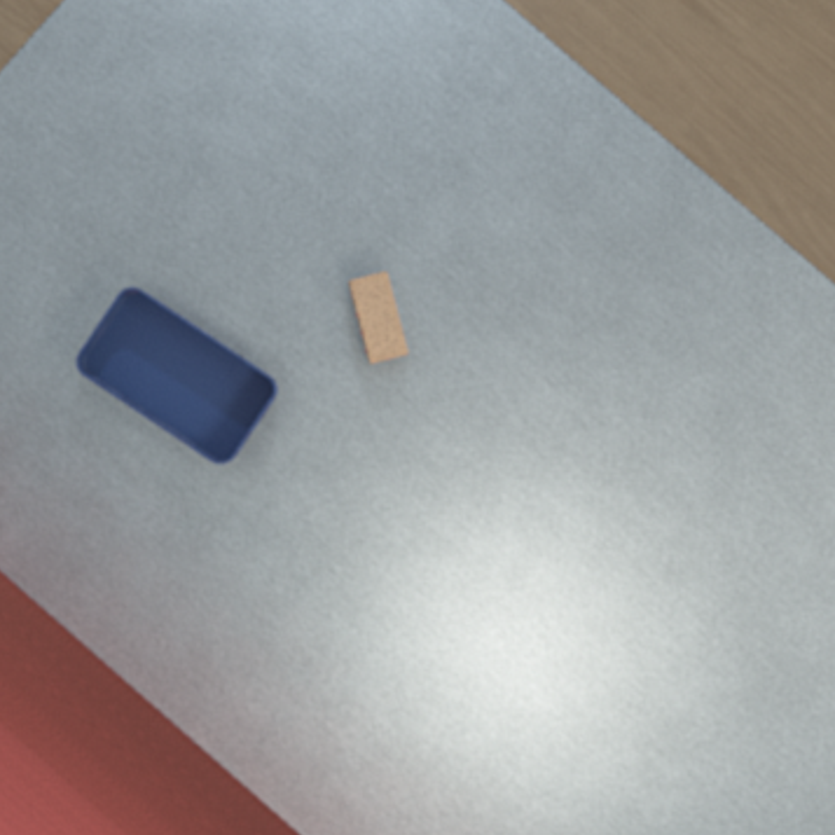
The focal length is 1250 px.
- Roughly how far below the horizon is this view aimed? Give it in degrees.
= 86
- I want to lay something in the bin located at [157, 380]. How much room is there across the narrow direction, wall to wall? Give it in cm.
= 8.4
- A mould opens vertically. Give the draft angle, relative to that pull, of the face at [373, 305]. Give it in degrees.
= 90
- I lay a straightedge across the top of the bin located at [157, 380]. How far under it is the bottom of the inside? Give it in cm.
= 3.2
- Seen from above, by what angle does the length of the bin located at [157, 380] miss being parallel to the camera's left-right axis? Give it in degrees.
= 34
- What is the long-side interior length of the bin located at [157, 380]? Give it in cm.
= 15.6
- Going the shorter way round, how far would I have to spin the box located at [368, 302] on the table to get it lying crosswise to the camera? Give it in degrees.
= 75
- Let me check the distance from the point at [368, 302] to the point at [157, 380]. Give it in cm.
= 19.7
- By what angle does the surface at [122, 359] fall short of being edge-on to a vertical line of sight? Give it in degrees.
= 90
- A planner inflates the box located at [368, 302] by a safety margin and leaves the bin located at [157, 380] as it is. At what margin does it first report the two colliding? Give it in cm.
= 8.3
